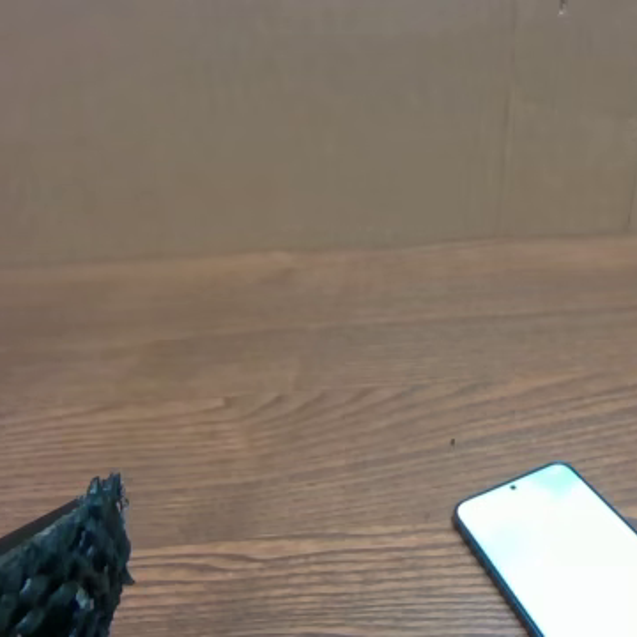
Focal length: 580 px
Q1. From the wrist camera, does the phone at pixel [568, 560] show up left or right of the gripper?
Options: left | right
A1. right

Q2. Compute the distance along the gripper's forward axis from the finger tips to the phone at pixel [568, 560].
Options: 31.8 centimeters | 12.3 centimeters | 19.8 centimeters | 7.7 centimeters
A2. 12.3 centimeters

